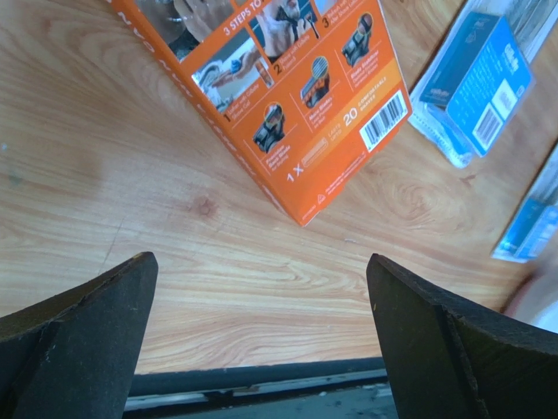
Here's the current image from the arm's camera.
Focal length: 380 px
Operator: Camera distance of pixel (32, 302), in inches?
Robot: 6.8 inches.
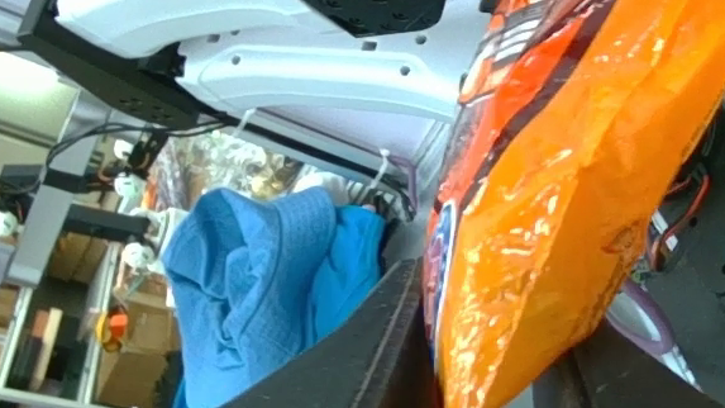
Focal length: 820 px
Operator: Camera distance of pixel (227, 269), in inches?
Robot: 31.3 inches.
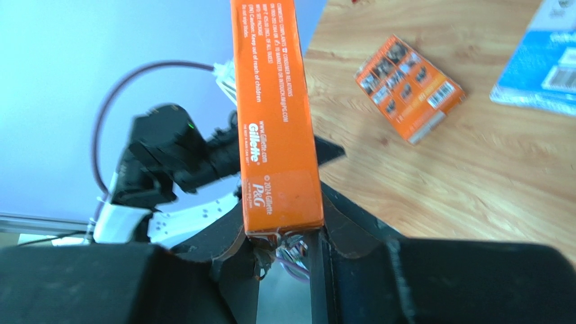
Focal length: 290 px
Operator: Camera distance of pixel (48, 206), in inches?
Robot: 25.1 inches.
